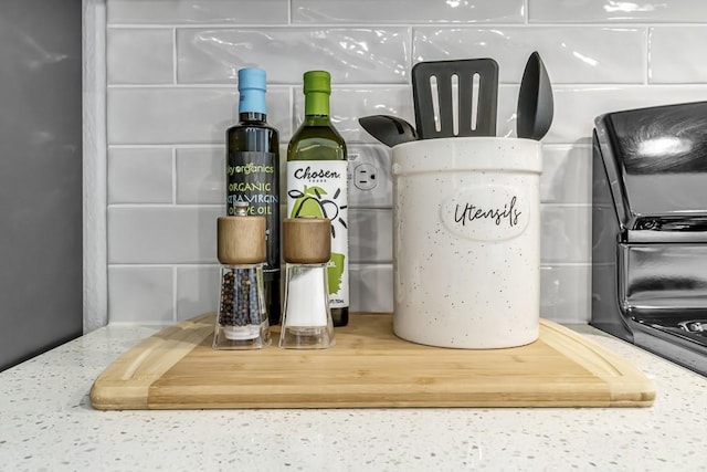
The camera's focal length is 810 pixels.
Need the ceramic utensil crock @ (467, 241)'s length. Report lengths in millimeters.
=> About 209 mm.
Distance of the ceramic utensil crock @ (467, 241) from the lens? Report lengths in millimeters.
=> Looks like 804 mm.
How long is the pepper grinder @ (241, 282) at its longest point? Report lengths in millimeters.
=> My estimate is 150 mm.
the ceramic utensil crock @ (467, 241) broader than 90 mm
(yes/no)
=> Yes.
